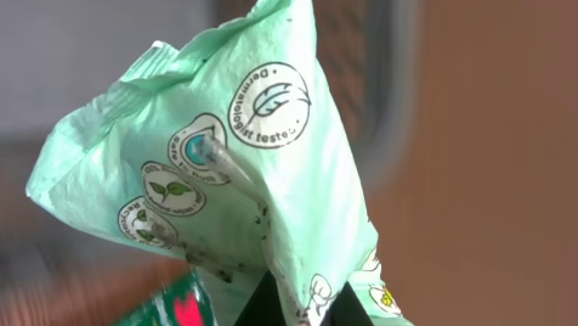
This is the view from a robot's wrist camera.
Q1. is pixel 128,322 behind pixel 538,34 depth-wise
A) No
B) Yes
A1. B)

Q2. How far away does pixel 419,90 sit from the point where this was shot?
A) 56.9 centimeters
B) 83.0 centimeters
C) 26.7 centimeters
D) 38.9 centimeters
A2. D)

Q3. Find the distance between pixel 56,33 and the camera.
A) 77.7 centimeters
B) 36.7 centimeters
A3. B)

